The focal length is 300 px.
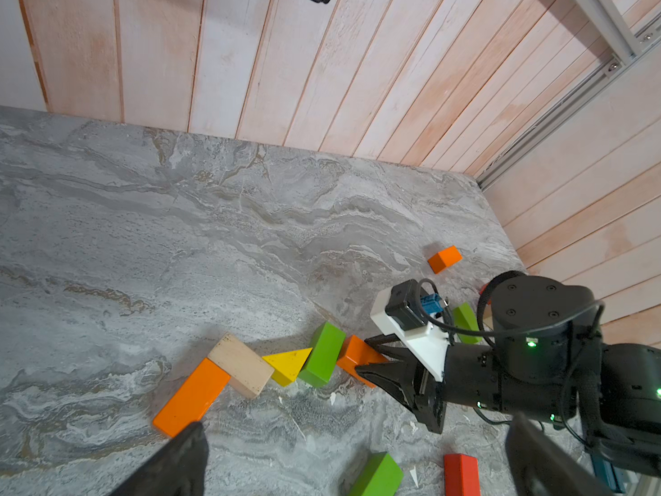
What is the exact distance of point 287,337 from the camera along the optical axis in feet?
1.16

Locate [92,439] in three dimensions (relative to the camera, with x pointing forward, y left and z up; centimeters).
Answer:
(24.8, 18.4, -13.9)

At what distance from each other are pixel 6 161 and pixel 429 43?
1.704ft

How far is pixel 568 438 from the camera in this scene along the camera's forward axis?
1.573 ft

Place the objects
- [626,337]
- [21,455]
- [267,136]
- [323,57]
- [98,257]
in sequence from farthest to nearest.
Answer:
[626,337] > [267,136] > [323,57] > [98,257] > [21,455]

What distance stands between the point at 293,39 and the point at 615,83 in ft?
2.26

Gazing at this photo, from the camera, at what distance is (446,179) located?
716mm

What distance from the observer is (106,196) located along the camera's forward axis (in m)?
0.35

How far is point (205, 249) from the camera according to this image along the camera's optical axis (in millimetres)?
363

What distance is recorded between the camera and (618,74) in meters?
0.59

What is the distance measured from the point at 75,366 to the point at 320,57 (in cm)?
41.1

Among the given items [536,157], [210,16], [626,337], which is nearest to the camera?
[210,16]

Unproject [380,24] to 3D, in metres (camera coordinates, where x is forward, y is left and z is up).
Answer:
(0.404, -0.069, 0.276)

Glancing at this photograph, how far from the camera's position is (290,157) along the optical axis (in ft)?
1.65

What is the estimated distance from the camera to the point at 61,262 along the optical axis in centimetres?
29.8

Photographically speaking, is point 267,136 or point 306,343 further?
point 267,136

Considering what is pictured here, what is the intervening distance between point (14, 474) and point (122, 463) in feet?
0.20

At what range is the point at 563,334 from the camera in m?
0.20

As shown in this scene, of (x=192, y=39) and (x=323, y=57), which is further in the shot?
(x=323, y=57)

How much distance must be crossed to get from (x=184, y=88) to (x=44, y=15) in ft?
0.40

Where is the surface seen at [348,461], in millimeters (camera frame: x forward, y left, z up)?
(316, -21, -214)

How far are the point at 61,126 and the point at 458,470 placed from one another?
0.58 metres

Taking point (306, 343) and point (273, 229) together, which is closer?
point (306, 343)
